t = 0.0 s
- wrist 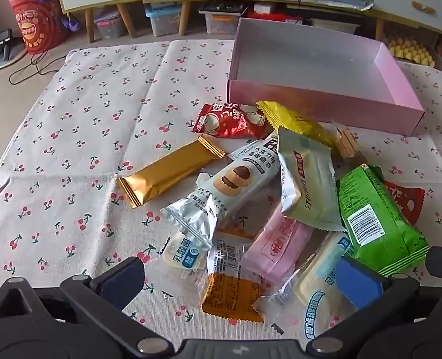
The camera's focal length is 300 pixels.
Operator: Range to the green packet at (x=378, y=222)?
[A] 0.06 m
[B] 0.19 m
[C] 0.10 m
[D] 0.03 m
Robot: B
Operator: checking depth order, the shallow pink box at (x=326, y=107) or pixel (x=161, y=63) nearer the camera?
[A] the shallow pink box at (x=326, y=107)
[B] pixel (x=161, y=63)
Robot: A
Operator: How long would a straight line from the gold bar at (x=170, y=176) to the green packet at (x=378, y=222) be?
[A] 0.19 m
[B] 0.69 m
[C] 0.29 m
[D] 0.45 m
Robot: A
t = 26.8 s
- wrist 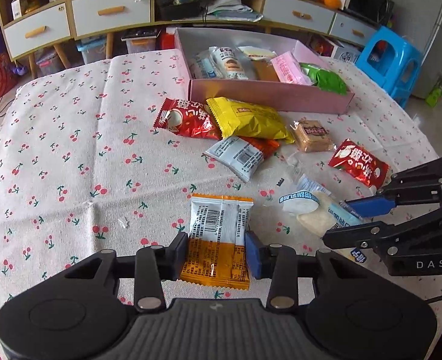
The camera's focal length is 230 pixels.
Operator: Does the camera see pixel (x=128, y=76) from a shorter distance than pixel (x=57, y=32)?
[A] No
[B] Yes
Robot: B
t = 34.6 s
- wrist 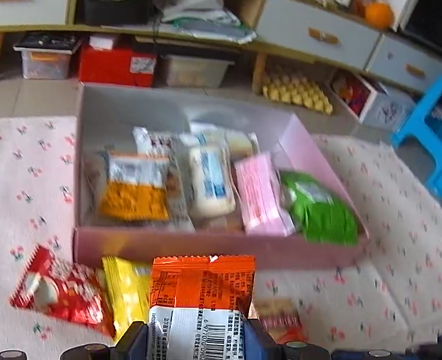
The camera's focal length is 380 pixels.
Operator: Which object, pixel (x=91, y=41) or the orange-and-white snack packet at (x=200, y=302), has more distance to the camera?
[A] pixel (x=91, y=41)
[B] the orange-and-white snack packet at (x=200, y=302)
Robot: A
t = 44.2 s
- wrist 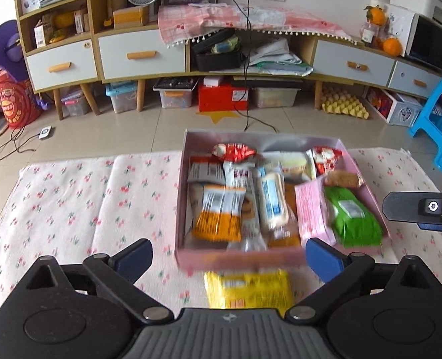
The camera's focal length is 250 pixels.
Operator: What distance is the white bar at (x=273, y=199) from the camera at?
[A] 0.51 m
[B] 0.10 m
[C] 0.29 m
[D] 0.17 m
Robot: C
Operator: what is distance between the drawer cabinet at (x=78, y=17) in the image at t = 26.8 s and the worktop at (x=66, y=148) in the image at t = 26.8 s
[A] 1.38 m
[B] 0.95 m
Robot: B
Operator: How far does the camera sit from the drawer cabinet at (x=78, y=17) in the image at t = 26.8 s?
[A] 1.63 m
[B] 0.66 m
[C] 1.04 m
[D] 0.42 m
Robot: B
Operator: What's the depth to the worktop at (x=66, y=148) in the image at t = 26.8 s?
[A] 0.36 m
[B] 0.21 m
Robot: B
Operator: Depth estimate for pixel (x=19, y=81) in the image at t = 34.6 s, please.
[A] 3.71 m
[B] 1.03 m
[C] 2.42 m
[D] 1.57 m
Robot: B
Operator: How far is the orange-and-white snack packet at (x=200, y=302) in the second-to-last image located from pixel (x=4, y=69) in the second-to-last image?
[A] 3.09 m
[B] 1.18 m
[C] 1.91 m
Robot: B
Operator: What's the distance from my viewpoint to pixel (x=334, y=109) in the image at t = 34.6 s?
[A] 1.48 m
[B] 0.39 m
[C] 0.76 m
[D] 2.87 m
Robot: A
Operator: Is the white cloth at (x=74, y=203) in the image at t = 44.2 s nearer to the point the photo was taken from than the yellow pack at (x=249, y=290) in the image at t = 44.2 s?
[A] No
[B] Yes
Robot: A
